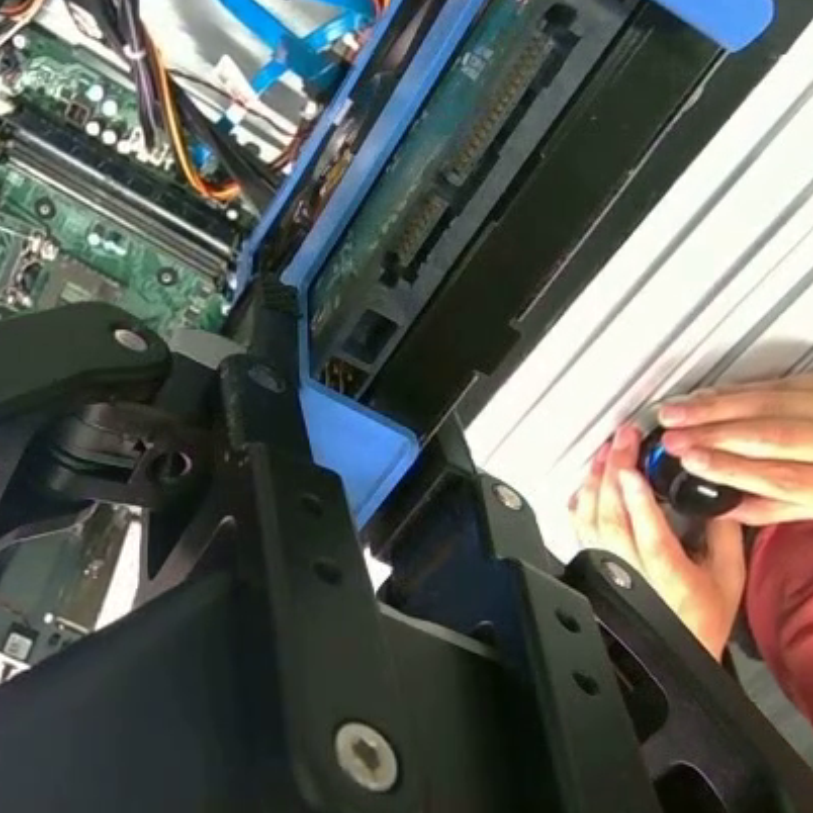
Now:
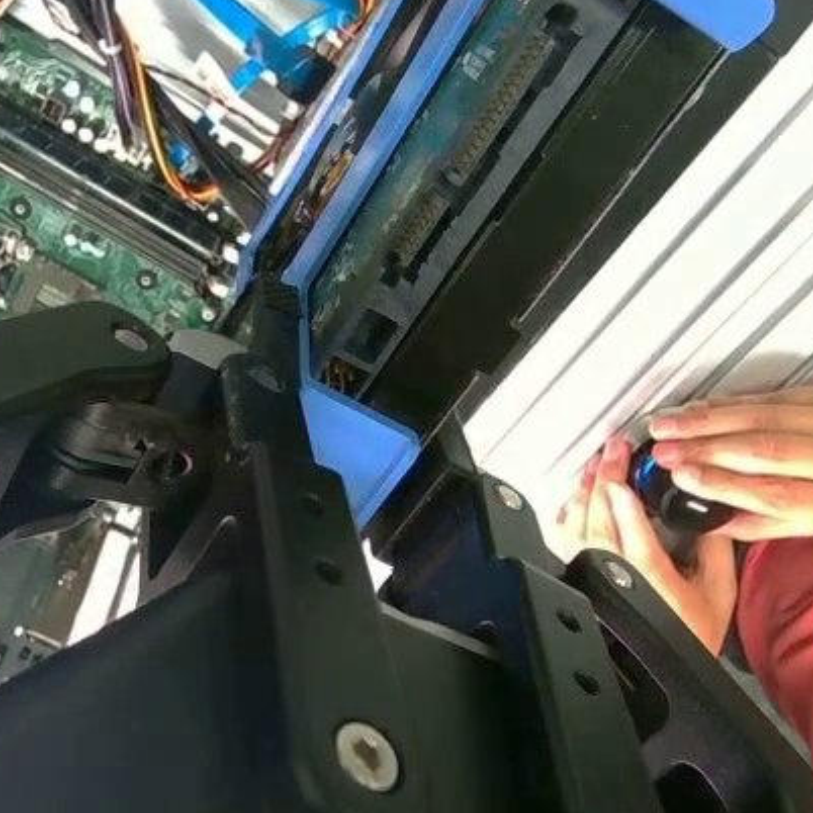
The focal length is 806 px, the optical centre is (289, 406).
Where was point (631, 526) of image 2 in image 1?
[642, 512]
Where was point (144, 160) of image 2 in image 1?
[166, 161]
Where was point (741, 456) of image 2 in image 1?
[748, 442]
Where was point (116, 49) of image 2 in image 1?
[140, 54]
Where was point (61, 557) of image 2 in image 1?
[87, 546]
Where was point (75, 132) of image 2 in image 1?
[99, 134]
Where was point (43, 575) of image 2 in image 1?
[69, 564]
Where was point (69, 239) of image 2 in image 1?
[93, 238]
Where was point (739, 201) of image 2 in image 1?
[743, 193]
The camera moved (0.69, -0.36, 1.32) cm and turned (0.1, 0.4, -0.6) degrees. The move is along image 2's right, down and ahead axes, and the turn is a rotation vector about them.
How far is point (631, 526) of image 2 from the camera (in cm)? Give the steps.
Match in image 1: (642, 512)
Lens distortion: small
Without the rotation = (642, 512) rotated by (-0.1, -0.4, 0.6) degrees = (634, 517)
Disparity in y = 517 - 526 = -9 px, too small to triangulate
Depth by eye: about 46.1 cm
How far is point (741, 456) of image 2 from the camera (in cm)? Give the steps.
Match in image 1: (748, 442)
Lens distortion: small
Without the rotation = (748, 442) rotated by (-0.1, -0.4, 0.6) degrees = (740, 448)
Disparity in y = 448 - 456 = -8 px, too small to triangulate
Depth by eye: about 43.0 cm
